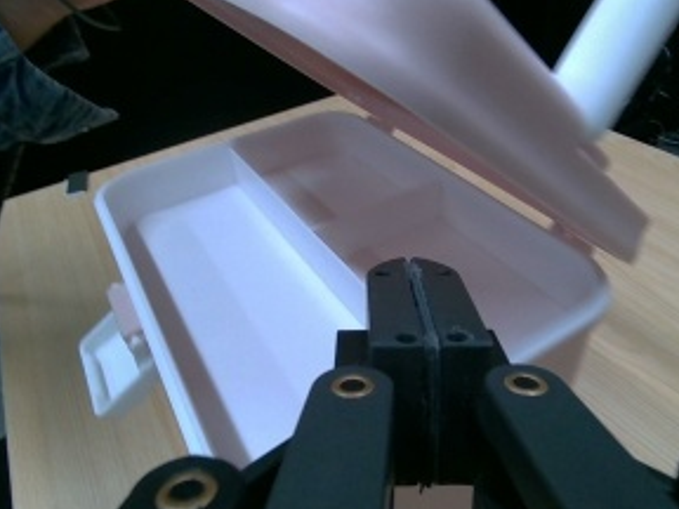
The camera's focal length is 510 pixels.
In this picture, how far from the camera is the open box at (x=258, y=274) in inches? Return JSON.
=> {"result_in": 9.8}
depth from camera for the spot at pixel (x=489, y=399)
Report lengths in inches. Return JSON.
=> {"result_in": 2.6}
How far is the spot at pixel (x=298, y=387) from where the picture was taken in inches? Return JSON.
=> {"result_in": 7.7}
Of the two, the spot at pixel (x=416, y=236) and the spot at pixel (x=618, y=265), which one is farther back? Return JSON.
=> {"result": "spot at pixel (x=618, y=265)"}
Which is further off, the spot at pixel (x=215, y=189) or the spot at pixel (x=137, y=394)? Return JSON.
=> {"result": "spot at pixel (x=215, y=189)"}
